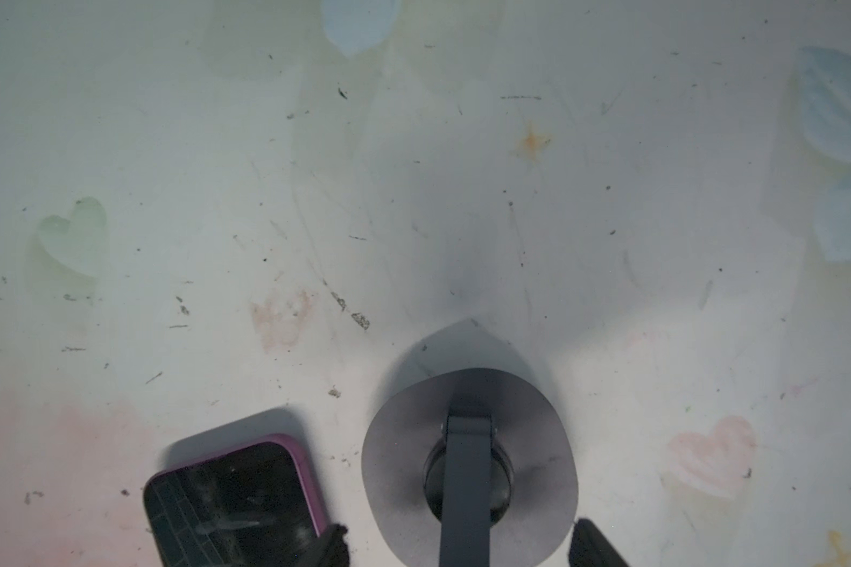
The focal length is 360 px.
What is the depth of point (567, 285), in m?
0.156
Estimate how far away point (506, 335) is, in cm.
15.7
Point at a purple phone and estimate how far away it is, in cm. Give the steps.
Position in the image: (236, 507)
Edges: (164, 565), (325, 512)
Span in the image = sqrt((325 - 164)^2 + (565 - 512)^2) = 169 px
Actual span: about 7.4 cm
Distance = focal length * actual span / span in the image = 360 * 7.4 / 169 = 15.8 cm
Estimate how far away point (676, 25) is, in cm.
15.2
